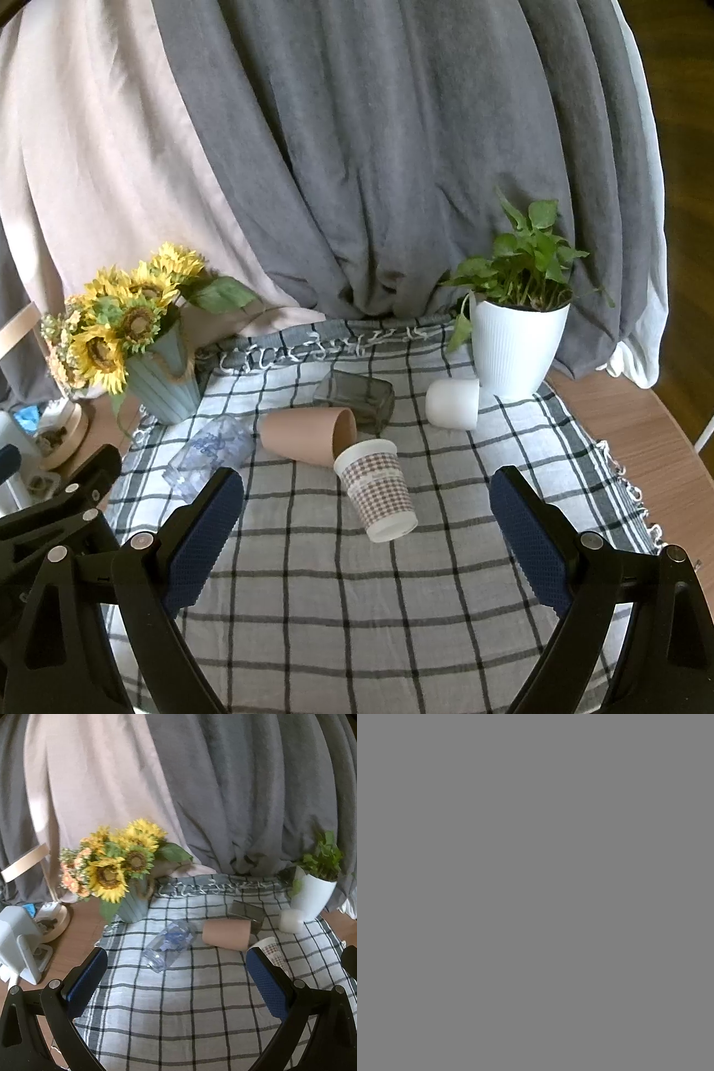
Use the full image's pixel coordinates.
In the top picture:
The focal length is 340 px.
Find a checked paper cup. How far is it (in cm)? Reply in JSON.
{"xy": [380, 493], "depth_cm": 31.2}
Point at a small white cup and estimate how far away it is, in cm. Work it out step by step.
Position in the image: (451, 404)
Endpoints: (425, 404), (478, 404)
Span in pixels = 478 - 425 = 53 px
True span ≈ 6.8 cm
Distance = focal length × true span / span in pixels = 340 × 6.8 / 53 = 43.6 cm
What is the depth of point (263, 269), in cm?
59.4
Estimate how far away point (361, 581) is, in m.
0.293
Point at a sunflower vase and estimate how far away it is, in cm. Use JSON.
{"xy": [163, 379], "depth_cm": 44.9}
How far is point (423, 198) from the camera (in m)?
0.413
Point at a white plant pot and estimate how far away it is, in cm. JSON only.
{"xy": [517, 346], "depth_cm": 39.1}
